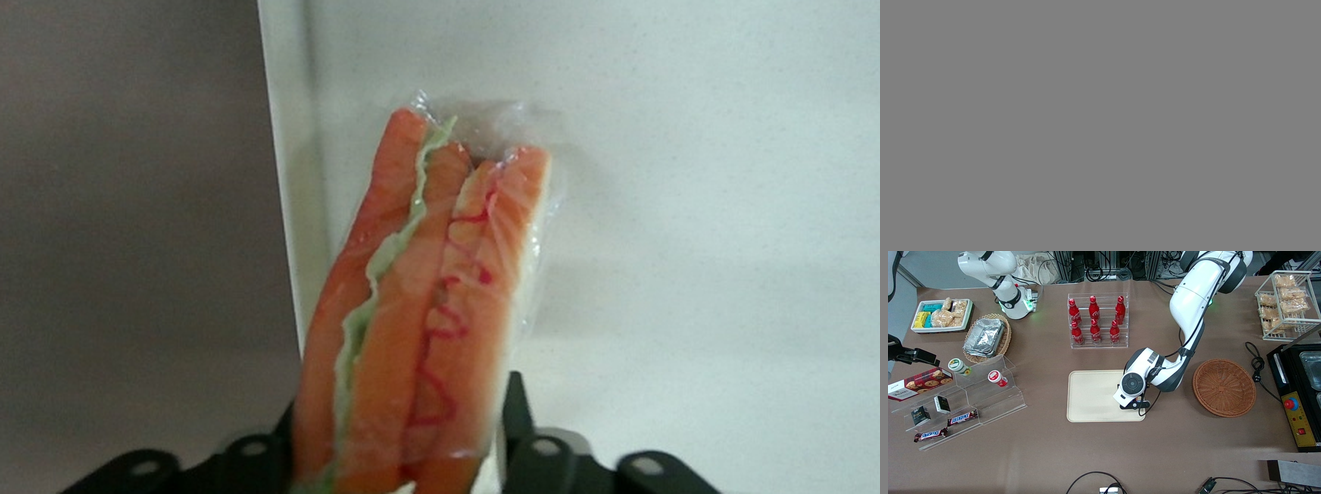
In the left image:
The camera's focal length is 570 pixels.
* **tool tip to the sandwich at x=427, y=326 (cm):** 4
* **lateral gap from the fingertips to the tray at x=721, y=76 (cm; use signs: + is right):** 9
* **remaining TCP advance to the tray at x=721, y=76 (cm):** 2
